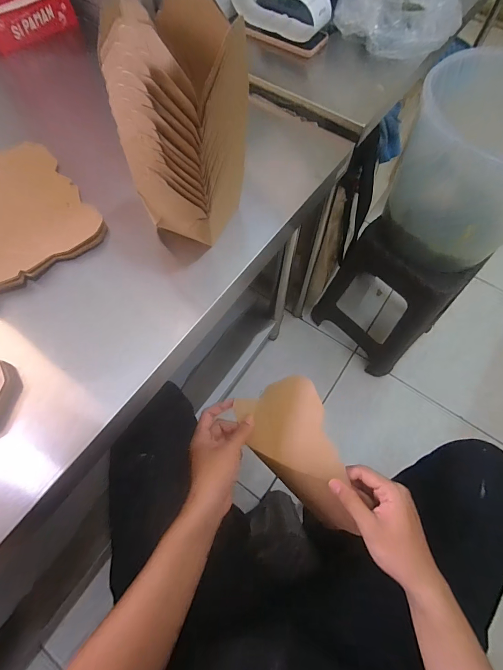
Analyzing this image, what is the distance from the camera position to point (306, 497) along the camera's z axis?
46.3 cm

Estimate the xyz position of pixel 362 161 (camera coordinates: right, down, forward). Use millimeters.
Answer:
(276, -429, 790)

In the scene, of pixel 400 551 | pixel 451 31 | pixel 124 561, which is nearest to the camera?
pixel 400 551

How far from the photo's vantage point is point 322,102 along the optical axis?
2.088 ft

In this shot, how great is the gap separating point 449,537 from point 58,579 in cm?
90.6

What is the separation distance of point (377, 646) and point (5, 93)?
1181 millimetres

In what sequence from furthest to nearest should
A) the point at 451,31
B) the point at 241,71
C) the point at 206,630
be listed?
the point at 451,31 > the point at 206,630 > the point at 241,71

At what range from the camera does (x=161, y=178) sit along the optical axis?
34.2 centimetres

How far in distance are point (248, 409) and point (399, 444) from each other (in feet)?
2.794

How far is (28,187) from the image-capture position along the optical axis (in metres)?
0.483

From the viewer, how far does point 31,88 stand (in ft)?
2.409

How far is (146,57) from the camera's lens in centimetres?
24.2

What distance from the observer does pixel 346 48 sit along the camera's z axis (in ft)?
2.019

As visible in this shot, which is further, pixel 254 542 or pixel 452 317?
pixel 452 317

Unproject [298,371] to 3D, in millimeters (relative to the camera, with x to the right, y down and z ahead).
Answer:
(177, 133, 1223)

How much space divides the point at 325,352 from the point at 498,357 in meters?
0.686

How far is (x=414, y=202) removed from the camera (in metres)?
0.707

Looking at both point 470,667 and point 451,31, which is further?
point 451,31

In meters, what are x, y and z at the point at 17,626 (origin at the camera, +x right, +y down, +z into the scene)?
(-0.536, 0.667, 0.804)

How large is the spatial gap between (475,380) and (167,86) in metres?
1.409

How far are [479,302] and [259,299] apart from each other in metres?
0.872

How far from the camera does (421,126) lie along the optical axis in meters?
0.613
